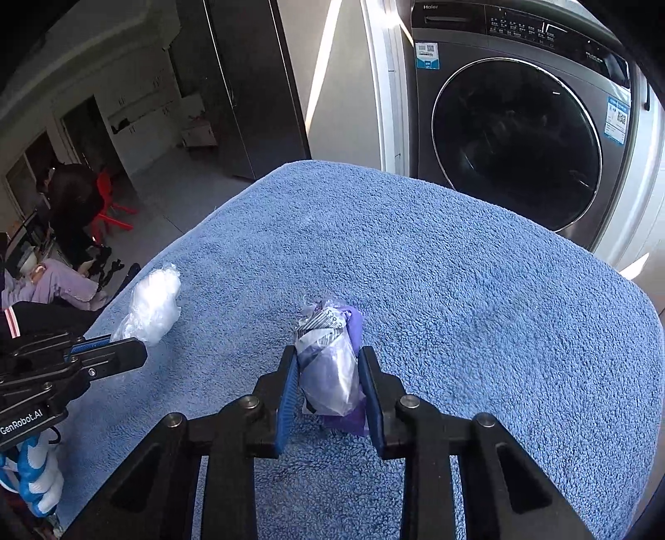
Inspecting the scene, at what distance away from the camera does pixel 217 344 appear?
176mm

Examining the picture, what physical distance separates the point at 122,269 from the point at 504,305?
1873 millimetres

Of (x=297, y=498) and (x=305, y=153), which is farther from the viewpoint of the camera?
(x=305, y=153)

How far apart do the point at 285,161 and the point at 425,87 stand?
29.94 inches

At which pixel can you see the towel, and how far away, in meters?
[478,291], 0.167 meters

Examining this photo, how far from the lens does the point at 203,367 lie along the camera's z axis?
16.4 centimetres

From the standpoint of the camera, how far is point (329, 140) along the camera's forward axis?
2.555 feet

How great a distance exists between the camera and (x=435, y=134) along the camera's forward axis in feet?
1.86

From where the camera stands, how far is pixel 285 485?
0.11 metres

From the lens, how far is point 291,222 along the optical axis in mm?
257

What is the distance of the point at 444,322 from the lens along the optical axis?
6.19 inches

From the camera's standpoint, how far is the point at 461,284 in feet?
0.57

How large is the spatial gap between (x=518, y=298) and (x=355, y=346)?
0.14 metres

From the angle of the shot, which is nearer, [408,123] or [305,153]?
[408,123]

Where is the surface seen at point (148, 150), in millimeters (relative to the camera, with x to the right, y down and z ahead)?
(-2748, -2116, 2741)

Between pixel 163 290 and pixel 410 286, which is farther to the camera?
pixel 410 286

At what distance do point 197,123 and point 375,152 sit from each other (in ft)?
8.77

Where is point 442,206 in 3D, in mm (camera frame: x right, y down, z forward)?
(118, -86, 237)
